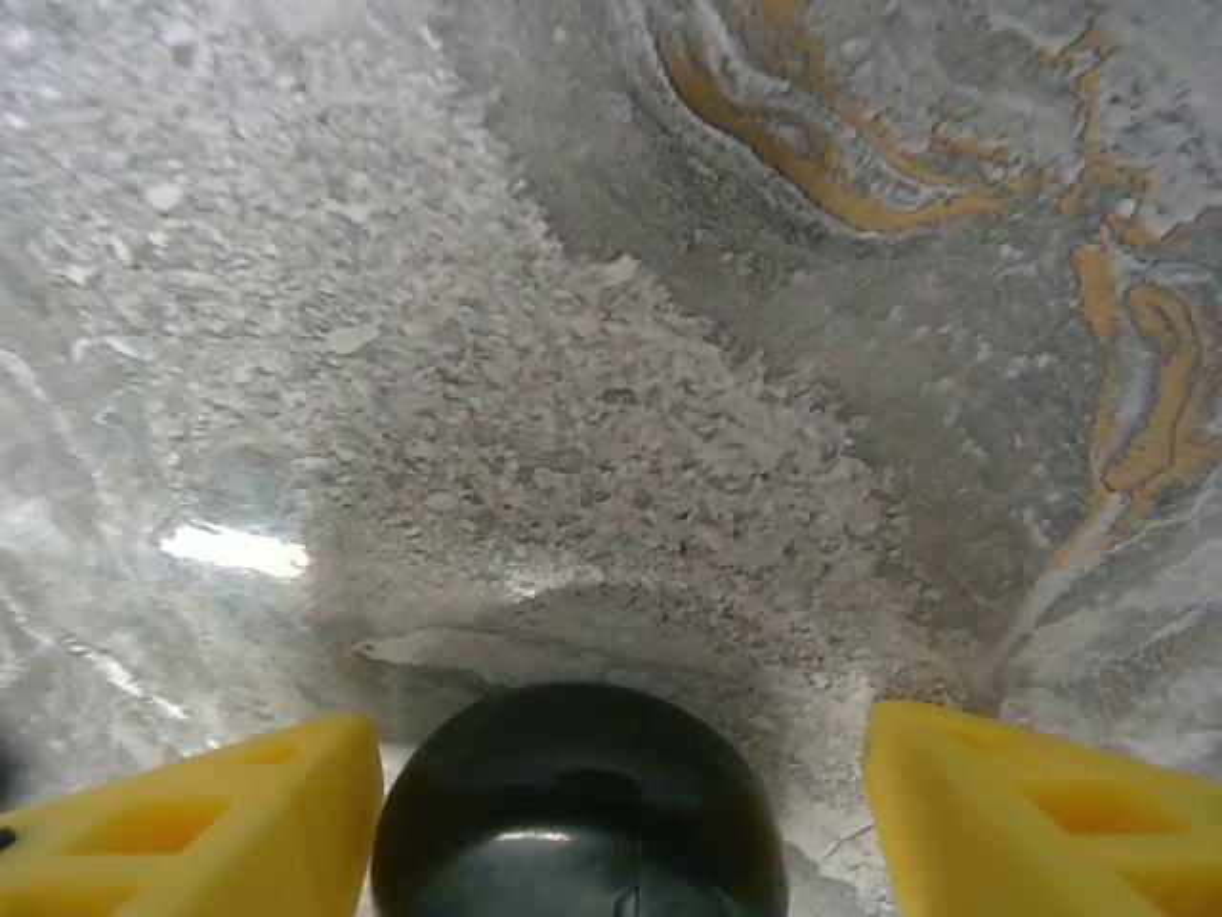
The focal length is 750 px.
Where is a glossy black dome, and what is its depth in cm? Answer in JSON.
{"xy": [577, 822], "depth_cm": 7.4}
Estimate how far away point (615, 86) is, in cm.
6.9
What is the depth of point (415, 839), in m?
0.078
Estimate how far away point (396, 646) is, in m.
0.093
